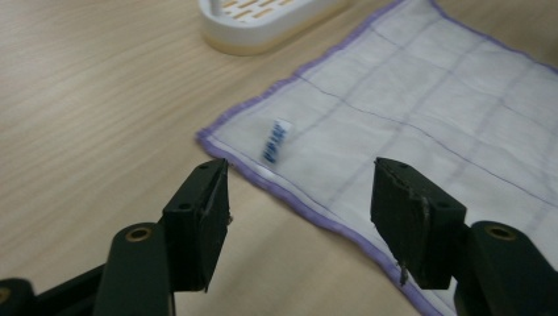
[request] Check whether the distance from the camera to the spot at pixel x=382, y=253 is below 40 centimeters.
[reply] yes
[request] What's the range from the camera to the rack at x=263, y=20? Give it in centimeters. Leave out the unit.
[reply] 21.7
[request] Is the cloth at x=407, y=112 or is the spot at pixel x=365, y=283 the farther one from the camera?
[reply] cloth at x=407, y=112
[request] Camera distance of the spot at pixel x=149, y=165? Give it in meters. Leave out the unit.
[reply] 0.166
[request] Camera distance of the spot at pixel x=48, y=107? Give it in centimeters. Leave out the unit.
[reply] 18.2
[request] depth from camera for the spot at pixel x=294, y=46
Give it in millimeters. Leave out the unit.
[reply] 240
